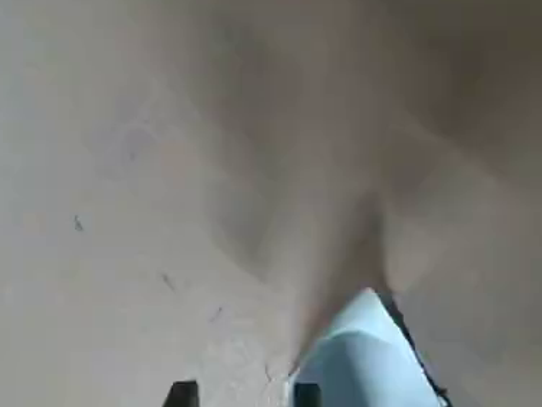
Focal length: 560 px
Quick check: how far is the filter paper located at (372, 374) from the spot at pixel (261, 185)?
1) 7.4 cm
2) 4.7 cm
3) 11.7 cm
1

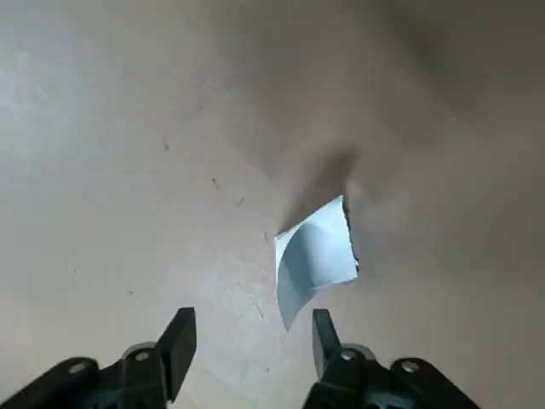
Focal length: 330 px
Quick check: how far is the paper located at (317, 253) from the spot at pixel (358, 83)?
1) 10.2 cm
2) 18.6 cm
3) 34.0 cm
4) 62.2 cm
1

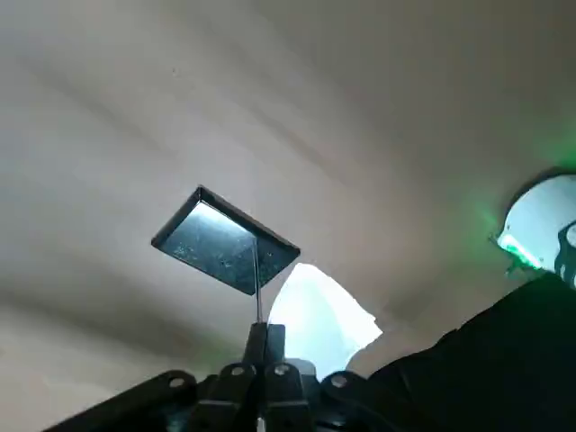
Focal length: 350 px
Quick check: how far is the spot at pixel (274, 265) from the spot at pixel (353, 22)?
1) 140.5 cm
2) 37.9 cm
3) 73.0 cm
2

